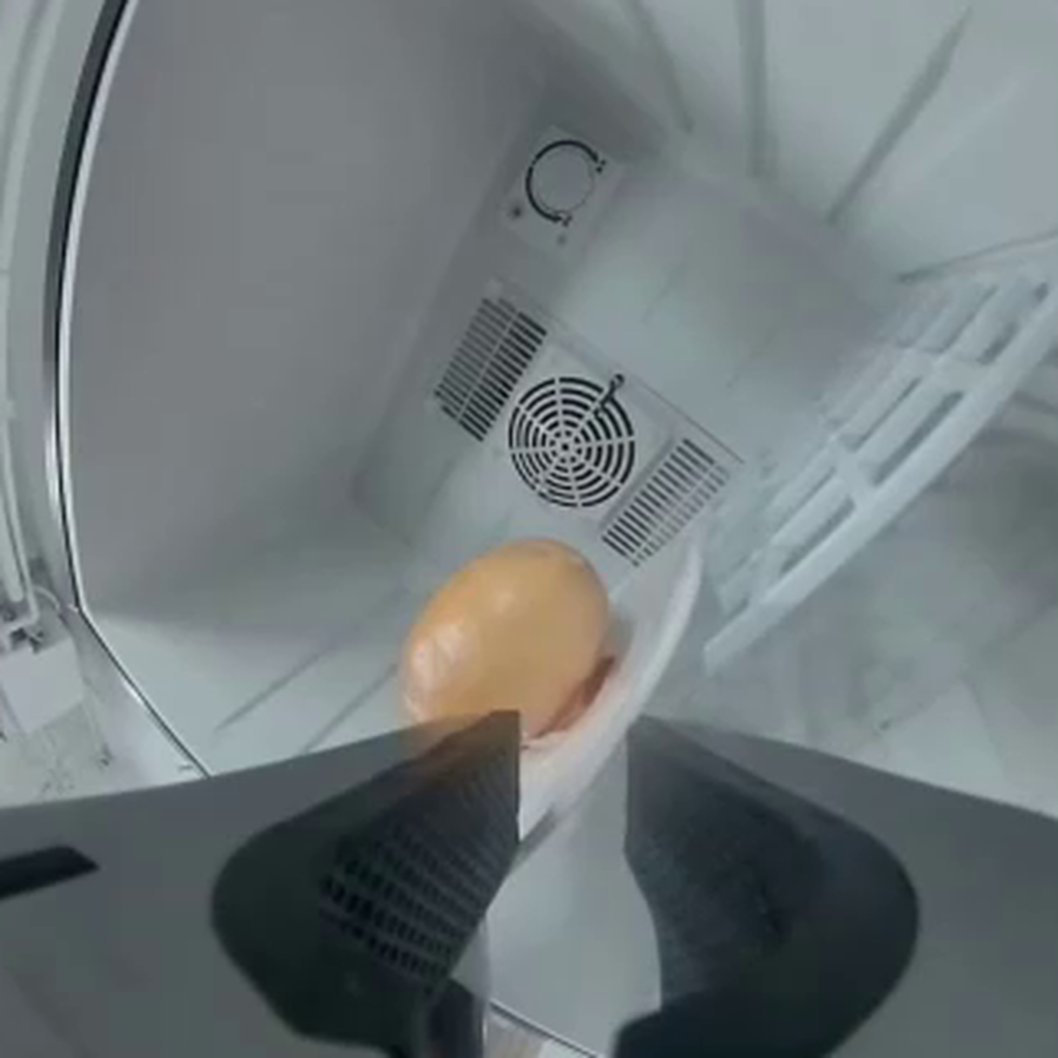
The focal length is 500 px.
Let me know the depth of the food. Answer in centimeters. 14.8
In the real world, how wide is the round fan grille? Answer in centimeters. 7.7
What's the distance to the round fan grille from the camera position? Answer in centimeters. 29.7
